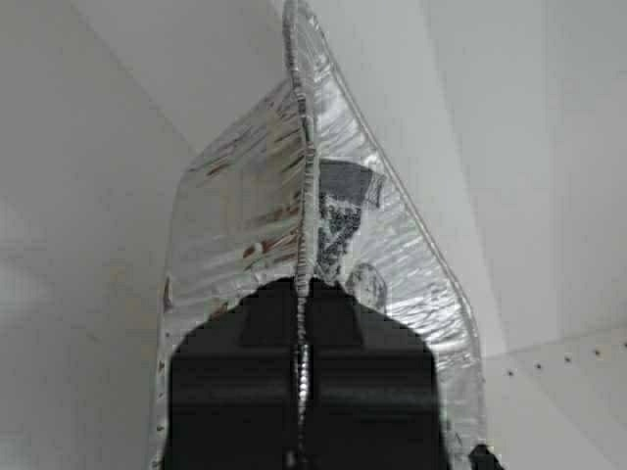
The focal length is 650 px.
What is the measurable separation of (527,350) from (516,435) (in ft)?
0.36

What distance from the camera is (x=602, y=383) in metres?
0.75

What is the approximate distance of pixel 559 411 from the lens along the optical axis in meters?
0.75

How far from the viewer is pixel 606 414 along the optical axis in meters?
0.74

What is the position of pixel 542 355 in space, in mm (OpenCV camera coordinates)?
(273, 122, 791)

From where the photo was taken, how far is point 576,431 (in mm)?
735

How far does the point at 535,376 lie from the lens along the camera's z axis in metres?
0.78

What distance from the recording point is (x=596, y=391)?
2.466 feet

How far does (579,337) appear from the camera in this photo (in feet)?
2.58

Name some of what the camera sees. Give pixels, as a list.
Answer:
- silver foil tray [246, 214]
- cabinet [78, 148]

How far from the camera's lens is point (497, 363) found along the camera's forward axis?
0.80 metres

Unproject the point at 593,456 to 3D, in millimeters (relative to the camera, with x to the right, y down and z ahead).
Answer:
(303, 223, 716)
